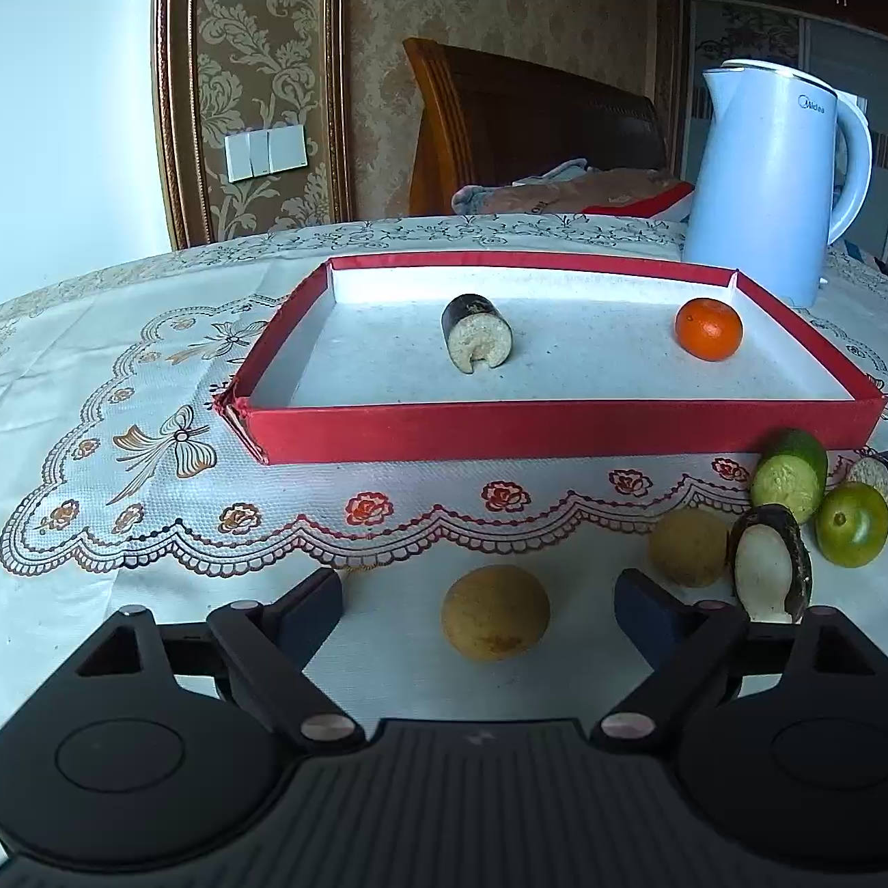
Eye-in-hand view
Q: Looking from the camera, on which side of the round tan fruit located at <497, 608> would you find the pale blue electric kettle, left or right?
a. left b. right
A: b
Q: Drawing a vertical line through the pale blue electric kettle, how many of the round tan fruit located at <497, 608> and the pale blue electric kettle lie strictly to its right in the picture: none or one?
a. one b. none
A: b
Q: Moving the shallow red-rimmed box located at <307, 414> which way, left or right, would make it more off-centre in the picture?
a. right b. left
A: b
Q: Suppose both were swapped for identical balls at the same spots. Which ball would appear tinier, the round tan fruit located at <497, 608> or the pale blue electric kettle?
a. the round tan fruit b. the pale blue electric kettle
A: b
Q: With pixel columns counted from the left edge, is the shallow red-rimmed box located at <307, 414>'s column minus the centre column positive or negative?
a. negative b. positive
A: a
